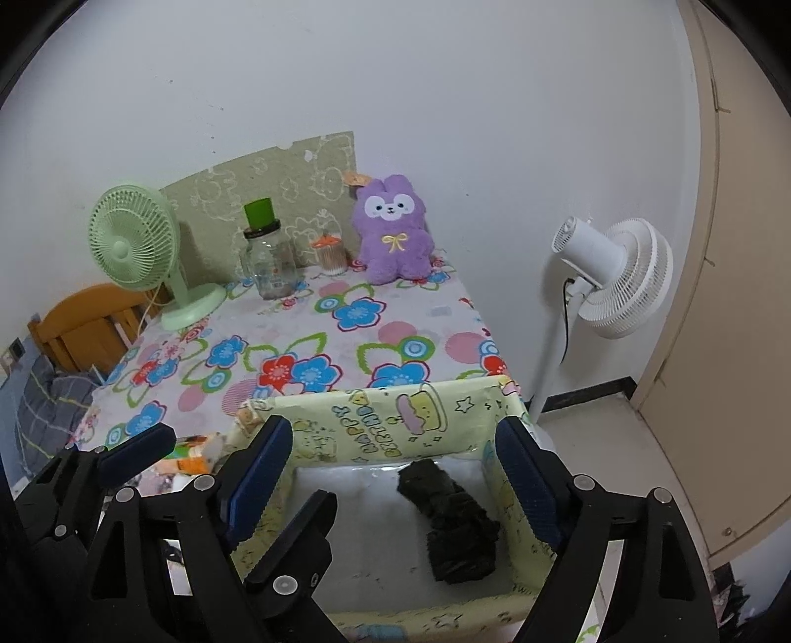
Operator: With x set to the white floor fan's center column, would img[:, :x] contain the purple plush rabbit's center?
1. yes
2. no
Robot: 1. yes
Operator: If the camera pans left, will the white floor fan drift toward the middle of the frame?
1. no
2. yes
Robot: 1. no
